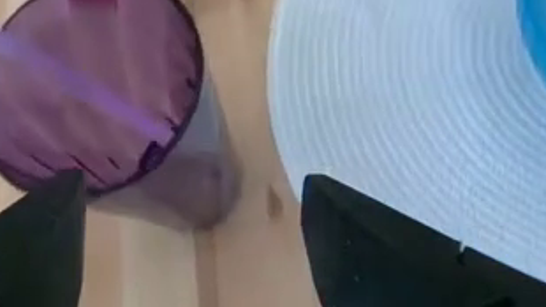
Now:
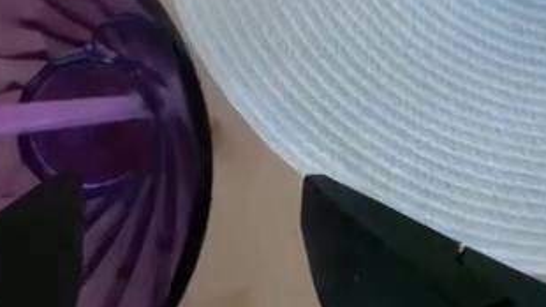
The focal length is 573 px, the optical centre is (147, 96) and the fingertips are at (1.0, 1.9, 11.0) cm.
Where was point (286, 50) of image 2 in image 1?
[345, 166]
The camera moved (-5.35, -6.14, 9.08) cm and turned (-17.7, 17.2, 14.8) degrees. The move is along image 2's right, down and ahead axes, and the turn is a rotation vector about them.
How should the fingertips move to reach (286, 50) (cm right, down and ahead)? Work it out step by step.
In image 1: (345, 166)
Lens distortion: small
Without the rotation = (345, 166) rotated by (17.7, -17.2, -14.8) degrees = (156, -41)
Disparity in x = 156 - 286 = -130 px
Pixels from centre = 156 - 147 = 9 px
Depth = (focal length × move right - pixels from centre × move ahead) / disparity = (573 × (-5.35) - 9 × 9.08) / (-130) = (-3065.55 - 81.72) / (-130) = -3147.27 / (-130) = 24.2 cm
Right of the camera = (x - centre x) × depth / focal length = (286 - 147) × 24.2 / 573 = 5.9 cm
Down from the camera = (y - centre y) × depth / focal length = (50 - 96) × 24.2 / 573 = -1.9 cm
Offset = (right, down, depth) - fingertips = (5.9, -1.9, 24.2) - (1.0, 1.9, 11.0) = (4.9, -3.8, 13.2) cm
Between the fingers? no
